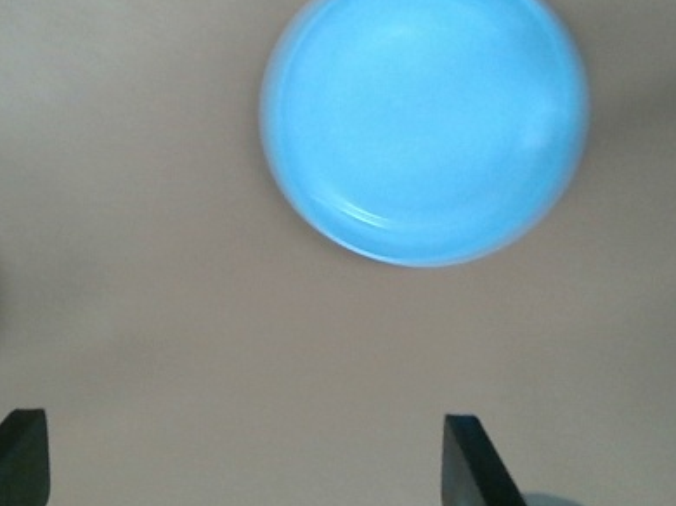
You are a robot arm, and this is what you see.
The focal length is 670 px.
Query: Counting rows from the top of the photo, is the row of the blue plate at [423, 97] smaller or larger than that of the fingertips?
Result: The row number is smaller for the blue plate at [423, 97].
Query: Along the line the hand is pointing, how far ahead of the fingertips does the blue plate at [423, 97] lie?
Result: Roughly 29.0 centimetres ahead of the tips.
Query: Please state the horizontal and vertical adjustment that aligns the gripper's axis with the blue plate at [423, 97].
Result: Go 9.8 centimetres to the right and 8.3 centimetres up.
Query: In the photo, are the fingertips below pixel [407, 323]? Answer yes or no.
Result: Yes.
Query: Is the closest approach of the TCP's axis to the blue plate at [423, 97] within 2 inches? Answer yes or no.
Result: no
